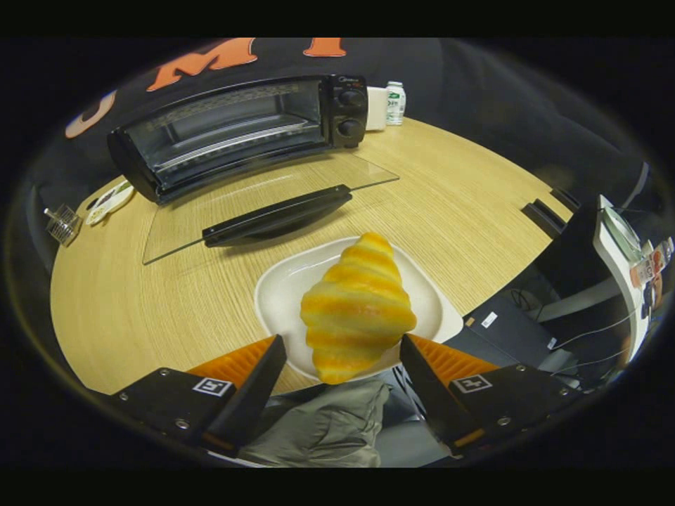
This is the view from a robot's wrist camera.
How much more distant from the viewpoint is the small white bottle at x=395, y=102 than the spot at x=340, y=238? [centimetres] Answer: 24.0
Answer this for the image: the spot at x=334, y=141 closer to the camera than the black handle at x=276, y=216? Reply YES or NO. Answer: NO
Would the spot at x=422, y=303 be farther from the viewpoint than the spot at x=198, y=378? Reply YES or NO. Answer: YES
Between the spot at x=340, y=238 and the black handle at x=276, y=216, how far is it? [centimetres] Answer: 7.0
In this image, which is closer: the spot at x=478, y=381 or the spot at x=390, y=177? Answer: spot at x=478, y=381
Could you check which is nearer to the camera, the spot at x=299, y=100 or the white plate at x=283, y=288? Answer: white plate at x=283, y=288
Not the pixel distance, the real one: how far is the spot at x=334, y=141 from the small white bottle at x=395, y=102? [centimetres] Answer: 32.4
